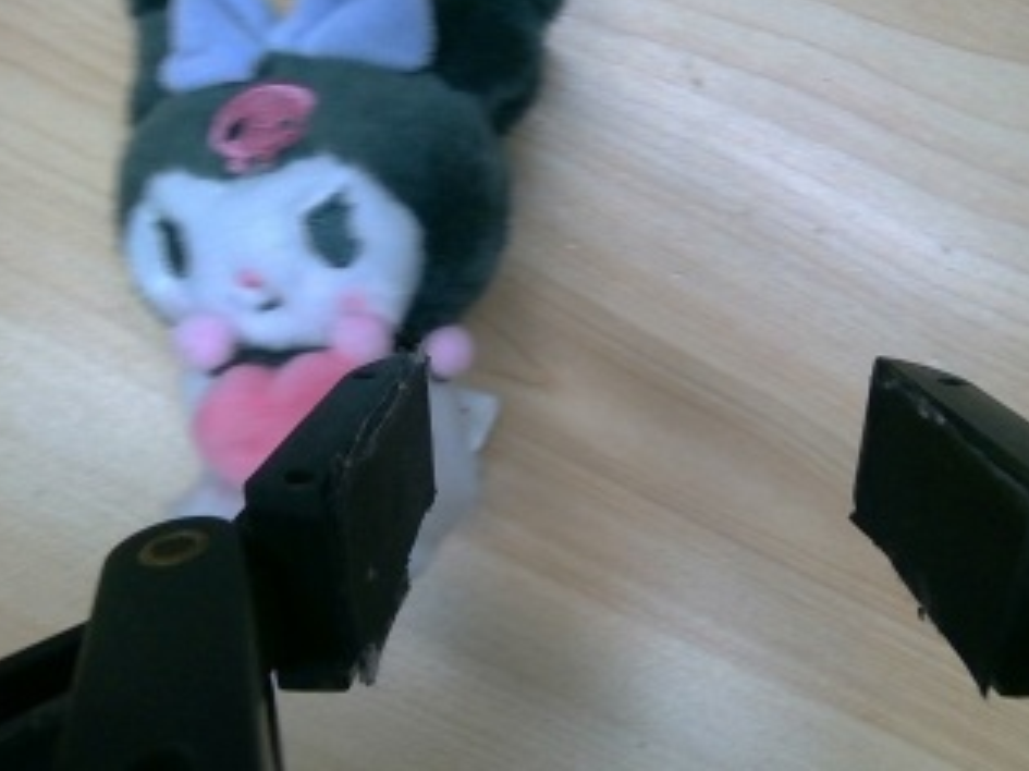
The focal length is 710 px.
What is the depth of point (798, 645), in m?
0.176
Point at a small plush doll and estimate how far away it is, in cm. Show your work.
Location: (315, 191)
Opposite edges: (126, 240), (498, 256)
Size in the image = √((498 - 126)² + (256 - 240)²) = 372 px
Physical size ≈ 6.6 cm
Depth = focal length × physical size / size in the image = 710 × 6.6 / 372 = 12.6 cm
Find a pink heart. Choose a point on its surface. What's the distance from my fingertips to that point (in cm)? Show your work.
Where the fingertips would meet: pixel (643, 420), depth ≈ 11.2 cm
Pink heart: pixel (259, 403), depth ≈ 11.6 cm
Ahead = object depth - fingertip depth = 11.6 - 11.2 = 0.4 cm
Right of the fingertips ≈ -6.2 cm
Down from the fingertips ≈ -0.2 cm
Total distance = √(ahead² + right² + down²) = √(0.4² + (-6.2)² + (-0.2)²) = 6.2 cm
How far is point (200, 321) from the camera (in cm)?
12.1
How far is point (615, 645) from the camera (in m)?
0.173
